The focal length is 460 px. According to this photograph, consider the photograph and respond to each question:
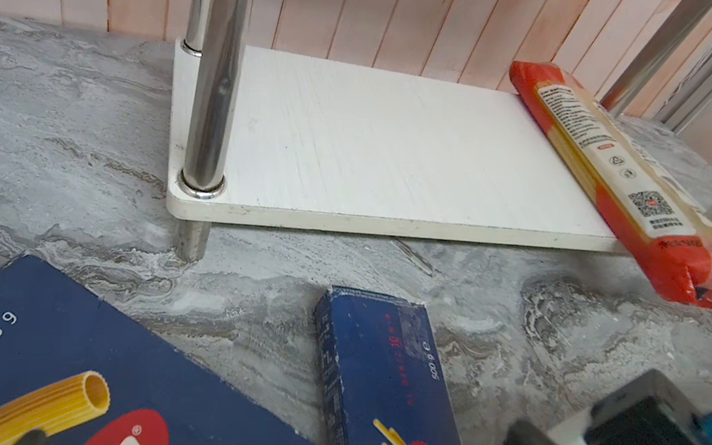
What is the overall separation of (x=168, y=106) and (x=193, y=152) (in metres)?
0.191

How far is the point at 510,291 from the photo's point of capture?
418mm

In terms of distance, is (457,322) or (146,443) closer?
(146,443)

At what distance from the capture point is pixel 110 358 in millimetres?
185

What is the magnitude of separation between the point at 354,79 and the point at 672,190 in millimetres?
276

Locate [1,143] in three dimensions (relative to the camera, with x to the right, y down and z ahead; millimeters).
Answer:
(-275, -57, 309)

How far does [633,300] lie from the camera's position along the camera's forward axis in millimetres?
477

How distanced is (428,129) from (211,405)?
0.981 feet

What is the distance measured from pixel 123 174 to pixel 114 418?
0.216m

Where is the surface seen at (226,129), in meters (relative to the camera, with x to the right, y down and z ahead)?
(-0.074, -0.049, 0.247)

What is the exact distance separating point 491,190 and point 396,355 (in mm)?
168

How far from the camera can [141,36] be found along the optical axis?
0.506 metres

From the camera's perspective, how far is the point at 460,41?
2.168ft

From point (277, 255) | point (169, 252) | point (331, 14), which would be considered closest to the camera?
point (169, 252)

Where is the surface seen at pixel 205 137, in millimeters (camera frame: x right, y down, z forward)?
(-86, -45, 244)

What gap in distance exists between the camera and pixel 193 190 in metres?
0.264

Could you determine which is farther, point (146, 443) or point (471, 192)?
point (471, 192)

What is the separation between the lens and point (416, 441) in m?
0.249

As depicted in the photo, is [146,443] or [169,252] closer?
[146,443]

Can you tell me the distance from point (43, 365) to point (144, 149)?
0.226m

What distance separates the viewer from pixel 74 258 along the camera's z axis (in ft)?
0.907

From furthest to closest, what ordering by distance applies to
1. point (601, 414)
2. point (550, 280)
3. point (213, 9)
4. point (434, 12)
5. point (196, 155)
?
1. point (434, 12)
2. point (550, 280)
3. point (196, 155)
4. point (213, 9)
5. point (601, 414)

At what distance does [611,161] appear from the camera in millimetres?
432
